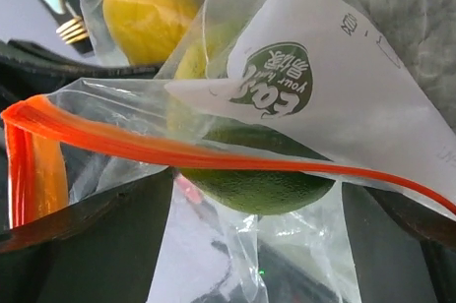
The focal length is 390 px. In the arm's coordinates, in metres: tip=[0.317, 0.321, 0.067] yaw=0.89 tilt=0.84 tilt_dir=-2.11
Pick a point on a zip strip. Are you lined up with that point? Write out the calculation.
Zip strip: at (192, 151)
Where the gripper would land if lowered vertically: (345, 98)
Offset right in the image ~ 0.002 m
Offset up in the image ~ 0.043 m (measured in the arm's xy plane; from this camera angle, the point appears below the landing spot)
Image right, in the arm's axes = (cos(yaw), sin(yaw)) = (cos(0.89), sin(0.89)) = (0.629, 0.777)
Image up, in the arm's axes = (-sin(yaw), cos(yaw)) = (-0.777, 0.629)
Move = offset right * image right + offset up * image up = 0.002 * (0.629, 0.777) + 0.043 * (-0.777, 0.629) = (-0.032, 0.029) m
New position = tip + move = (0.317, 0.321) + (-0.032, 0.029) = (0.285, 0.350) m
Length of the move = sqrt((-0.032)**2 + 0.029**2) = 0.043 m
Lined up (within 0.02 m)? 0.043 >= 0.02, so no
